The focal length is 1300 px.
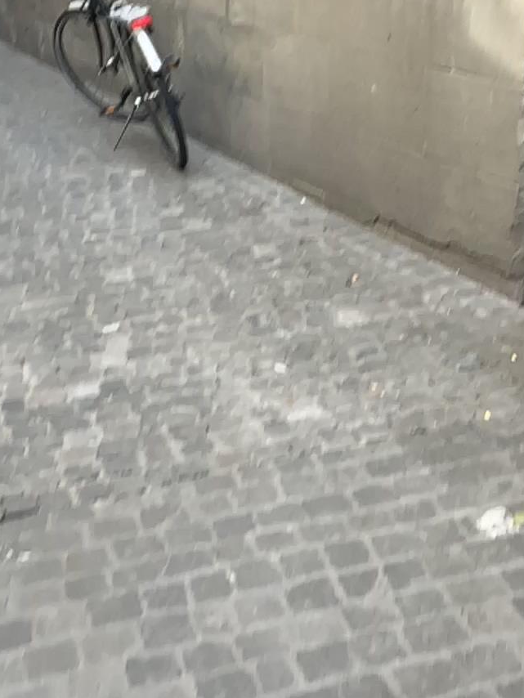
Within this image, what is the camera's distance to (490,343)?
380 cm

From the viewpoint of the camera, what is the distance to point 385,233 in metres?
4.84

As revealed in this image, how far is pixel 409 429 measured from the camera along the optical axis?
3.32 meters

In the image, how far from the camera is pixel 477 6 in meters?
3.95

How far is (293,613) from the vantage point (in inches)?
102

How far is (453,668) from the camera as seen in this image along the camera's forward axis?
2.39 metres

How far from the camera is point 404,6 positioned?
4342 millimetres

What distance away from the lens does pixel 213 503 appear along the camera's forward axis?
3039mm

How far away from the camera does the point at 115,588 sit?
2730mm

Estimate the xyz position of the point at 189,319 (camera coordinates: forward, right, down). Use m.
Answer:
(4.17, -0.23, -0.10)
